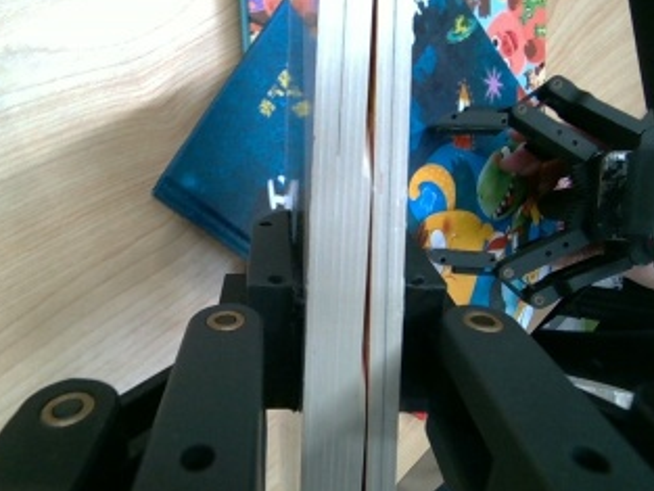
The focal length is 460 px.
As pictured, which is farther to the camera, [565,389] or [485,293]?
[485,293]

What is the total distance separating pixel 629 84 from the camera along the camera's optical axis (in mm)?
490

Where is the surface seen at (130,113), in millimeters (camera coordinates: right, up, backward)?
(-95, 64, -210)

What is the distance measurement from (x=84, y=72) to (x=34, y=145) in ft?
0.134

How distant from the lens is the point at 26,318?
7.51 inches

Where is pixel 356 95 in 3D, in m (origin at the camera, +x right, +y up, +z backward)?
(0.004, 0.024, -0.072)

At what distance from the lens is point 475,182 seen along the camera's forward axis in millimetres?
317

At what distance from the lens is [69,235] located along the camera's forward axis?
198 mm

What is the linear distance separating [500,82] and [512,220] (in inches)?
3.83

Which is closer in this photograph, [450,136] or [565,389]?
[565,389]

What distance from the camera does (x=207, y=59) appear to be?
23.0 centimetres

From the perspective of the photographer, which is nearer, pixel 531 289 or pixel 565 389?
pixel 565 389

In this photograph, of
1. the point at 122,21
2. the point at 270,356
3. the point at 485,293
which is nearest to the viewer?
the point at 270,356

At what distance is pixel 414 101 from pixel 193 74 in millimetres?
131

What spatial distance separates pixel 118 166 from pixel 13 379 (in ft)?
0.355

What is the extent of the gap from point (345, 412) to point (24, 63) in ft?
0.661

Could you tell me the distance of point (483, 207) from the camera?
32.4 cm

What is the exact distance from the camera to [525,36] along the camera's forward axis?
35.1 cm

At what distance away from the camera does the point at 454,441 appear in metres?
0.074

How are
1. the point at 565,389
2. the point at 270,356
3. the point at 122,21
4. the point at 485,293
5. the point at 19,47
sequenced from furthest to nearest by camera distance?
the point at 485,293, the point at 122,21, the point at 19,47, the point at 270,356, the point at 565,389

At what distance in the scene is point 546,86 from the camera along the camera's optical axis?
25.8 centimetres

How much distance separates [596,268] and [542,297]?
3.3 cm

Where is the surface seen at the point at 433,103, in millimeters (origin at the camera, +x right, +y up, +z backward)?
(65, 88, -287)
